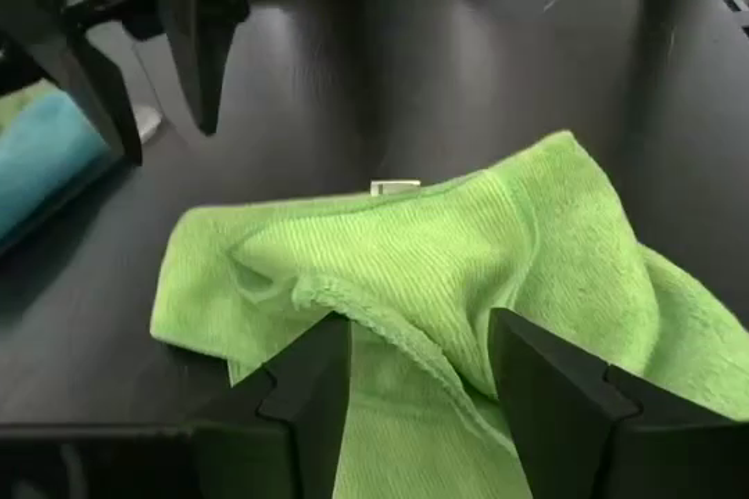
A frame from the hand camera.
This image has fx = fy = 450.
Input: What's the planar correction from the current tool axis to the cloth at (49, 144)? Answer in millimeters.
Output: left by 233 mm and up by 23 mm
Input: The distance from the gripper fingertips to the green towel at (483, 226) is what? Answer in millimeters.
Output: 79 mm
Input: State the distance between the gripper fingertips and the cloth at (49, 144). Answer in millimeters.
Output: 313 mm
